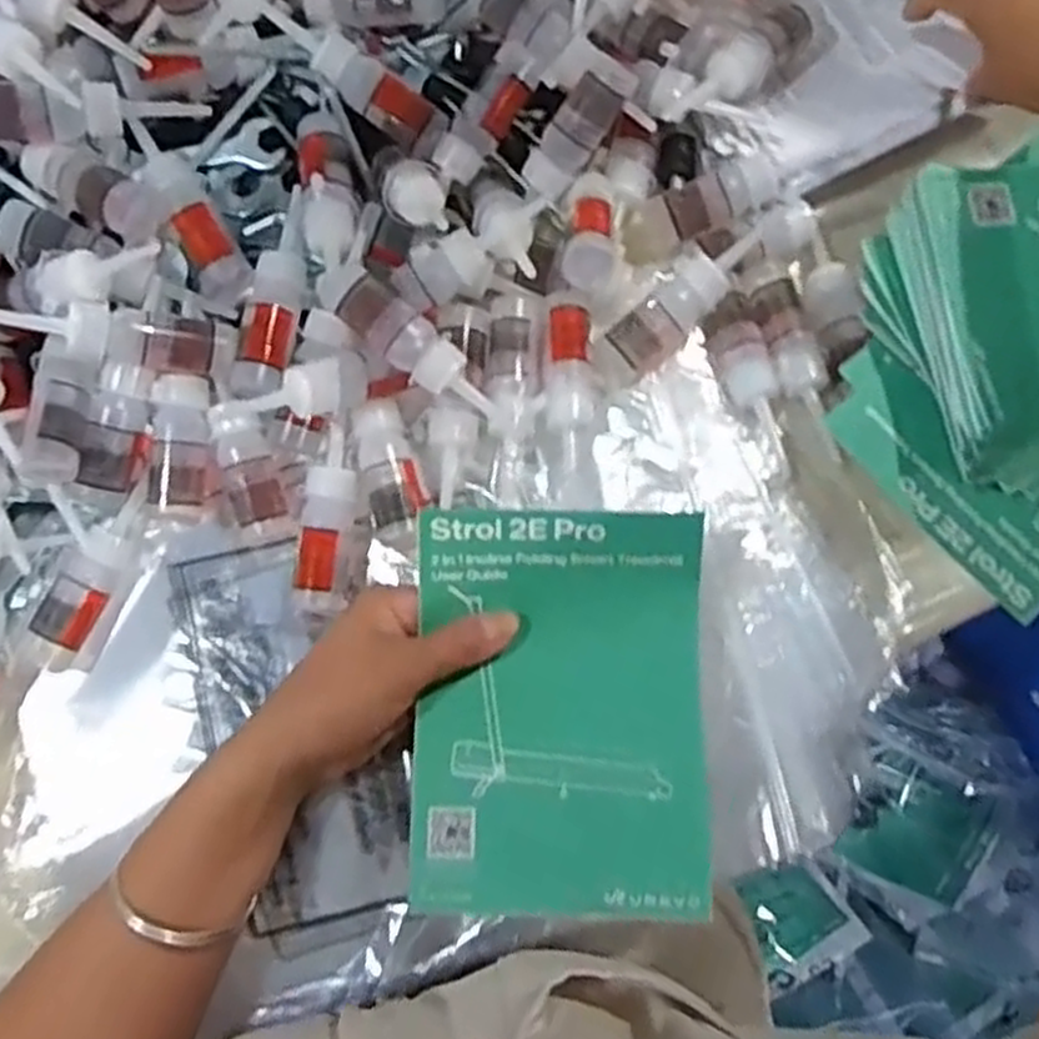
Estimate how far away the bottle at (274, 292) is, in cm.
46.8
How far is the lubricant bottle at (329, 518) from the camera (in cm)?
47.3
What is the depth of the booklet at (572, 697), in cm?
41.4
